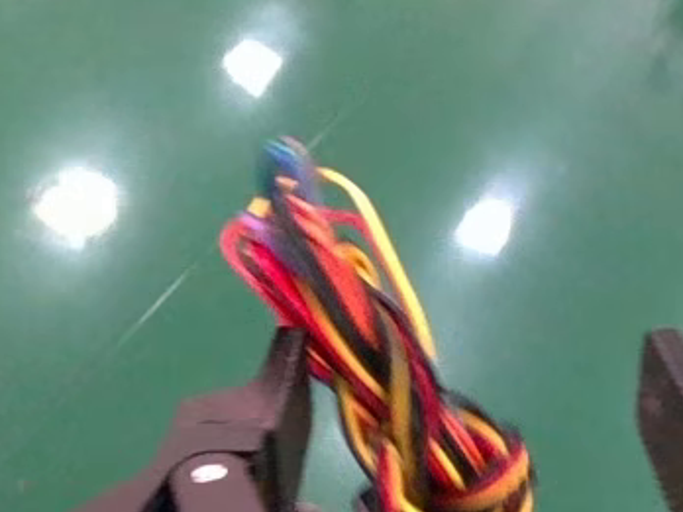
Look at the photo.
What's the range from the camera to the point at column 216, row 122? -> 5.9 feet.
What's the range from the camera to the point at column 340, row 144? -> 6.2 feet.
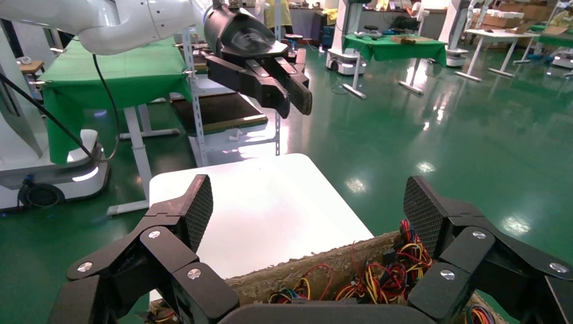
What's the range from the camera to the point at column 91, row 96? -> 4.1 feet.
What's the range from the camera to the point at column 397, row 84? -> 12.1 feet.
